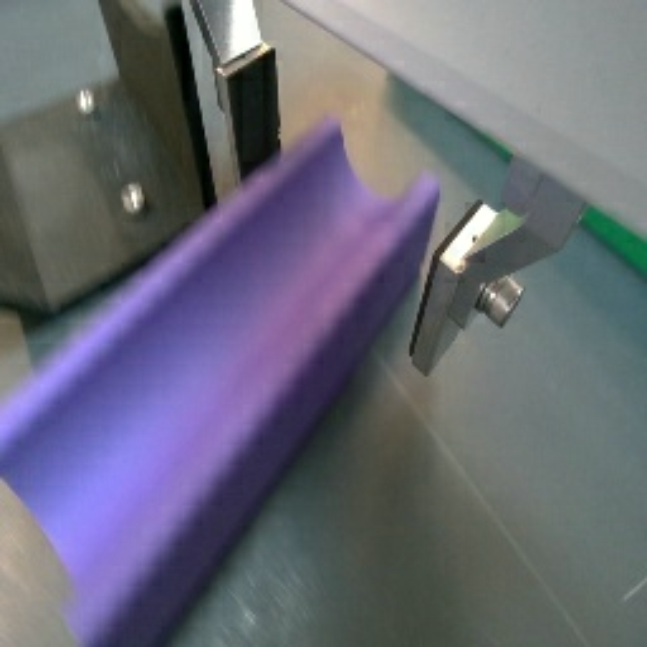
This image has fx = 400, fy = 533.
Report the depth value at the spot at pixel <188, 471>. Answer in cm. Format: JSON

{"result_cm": 10.0}

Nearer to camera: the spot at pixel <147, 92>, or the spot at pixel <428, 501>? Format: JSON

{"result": "spot at pixel <428, 501>"}

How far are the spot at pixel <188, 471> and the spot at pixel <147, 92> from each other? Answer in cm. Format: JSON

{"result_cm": 15.4}

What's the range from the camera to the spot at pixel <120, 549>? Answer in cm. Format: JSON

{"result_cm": 9.0}

